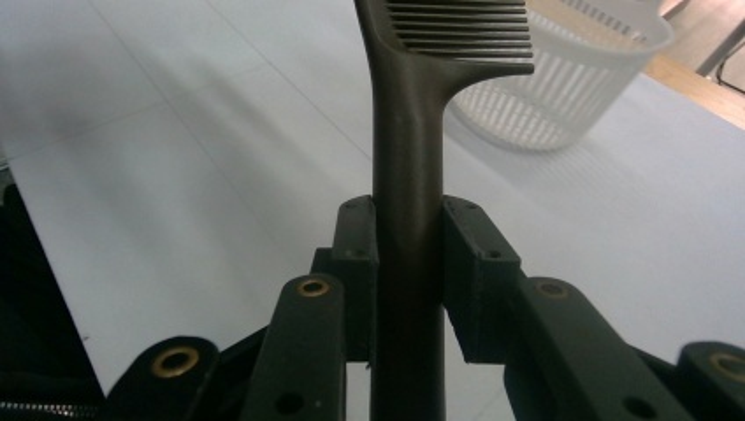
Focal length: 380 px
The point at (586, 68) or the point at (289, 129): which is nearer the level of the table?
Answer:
The point at (289, 129)
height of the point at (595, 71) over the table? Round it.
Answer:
8 centimetres
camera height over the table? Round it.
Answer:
21 centimetres
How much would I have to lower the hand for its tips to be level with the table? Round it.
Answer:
12 centimetres
